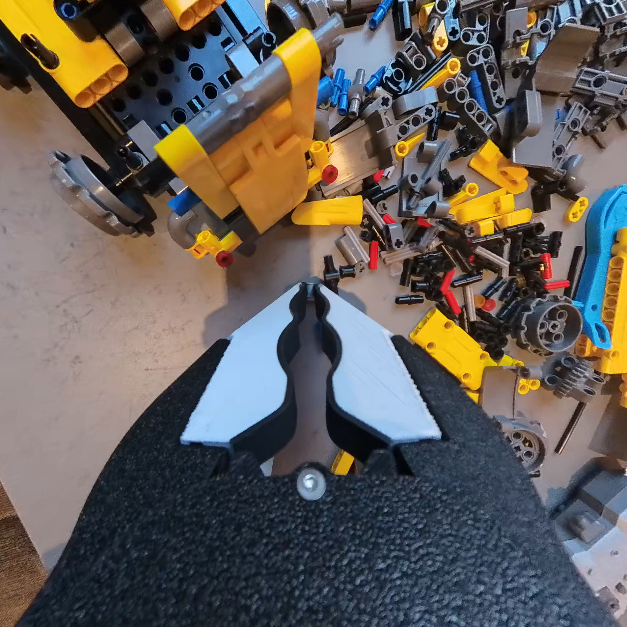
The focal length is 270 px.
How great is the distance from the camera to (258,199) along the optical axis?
8.4cm

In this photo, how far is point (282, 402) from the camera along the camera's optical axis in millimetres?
72

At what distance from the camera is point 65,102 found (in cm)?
10.8

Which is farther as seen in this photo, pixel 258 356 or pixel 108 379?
pixel 108 379

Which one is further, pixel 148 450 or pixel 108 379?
pixel 108 379

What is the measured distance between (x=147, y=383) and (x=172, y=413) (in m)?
0.102

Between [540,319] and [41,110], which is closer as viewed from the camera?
[41,110]

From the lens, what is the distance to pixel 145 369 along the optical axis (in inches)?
5.93

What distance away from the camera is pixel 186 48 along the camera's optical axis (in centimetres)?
10.6

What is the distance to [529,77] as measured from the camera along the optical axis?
137 mm

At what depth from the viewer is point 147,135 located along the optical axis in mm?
101

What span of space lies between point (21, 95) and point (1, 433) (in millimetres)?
174

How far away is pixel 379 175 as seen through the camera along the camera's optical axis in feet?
0.478

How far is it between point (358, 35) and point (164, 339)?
0.631 ft

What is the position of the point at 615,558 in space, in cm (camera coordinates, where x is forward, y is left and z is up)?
(16.5, -18.9, -15.3)

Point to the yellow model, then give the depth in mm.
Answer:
[243,162], 69 mm

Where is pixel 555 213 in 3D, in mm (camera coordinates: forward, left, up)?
(165, -150, 62)

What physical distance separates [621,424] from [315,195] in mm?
273
